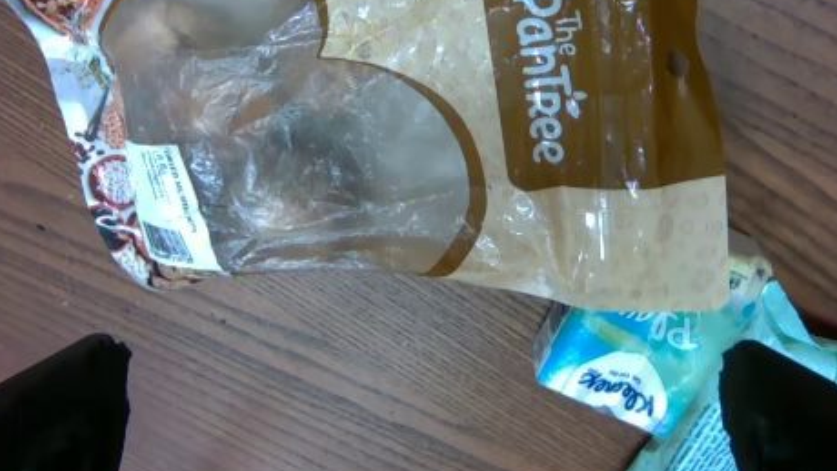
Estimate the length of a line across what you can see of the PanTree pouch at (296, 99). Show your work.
Real size ≈ 21.6 cm
Edges: (66, 124), (700, 57)
Size in the image = √((700 - 66)² + (124 - 57)²) = 638 px
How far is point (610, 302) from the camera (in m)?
0.189
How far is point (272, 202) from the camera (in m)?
0.191
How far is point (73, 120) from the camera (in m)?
0.213
